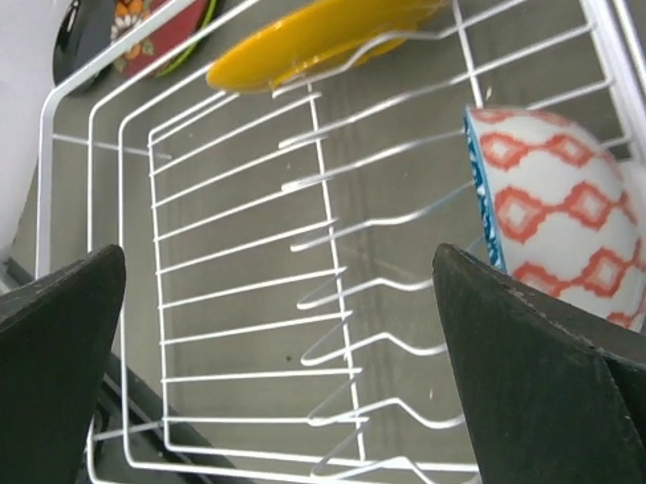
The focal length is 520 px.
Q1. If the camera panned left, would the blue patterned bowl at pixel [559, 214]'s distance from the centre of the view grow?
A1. Yes.

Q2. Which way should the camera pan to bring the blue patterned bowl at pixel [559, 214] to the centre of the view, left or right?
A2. Right.

